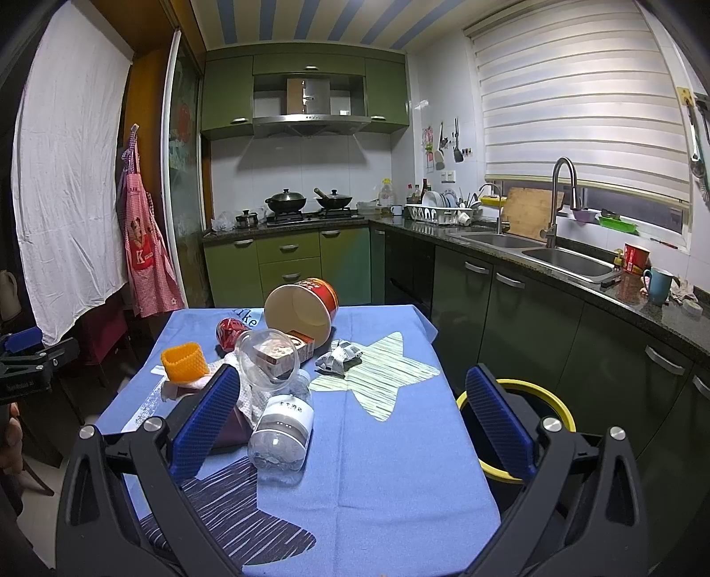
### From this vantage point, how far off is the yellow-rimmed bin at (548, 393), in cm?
Looks like 39.5cm.

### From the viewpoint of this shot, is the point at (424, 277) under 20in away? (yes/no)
No

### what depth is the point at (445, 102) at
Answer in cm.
It's about 165.3cm away.

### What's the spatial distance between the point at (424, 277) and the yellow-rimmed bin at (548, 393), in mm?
My estimate is 1072mm.

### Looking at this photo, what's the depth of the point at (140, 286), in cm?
Around 111.6cm.

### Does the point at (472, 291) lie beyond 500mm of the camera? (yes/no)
Yes

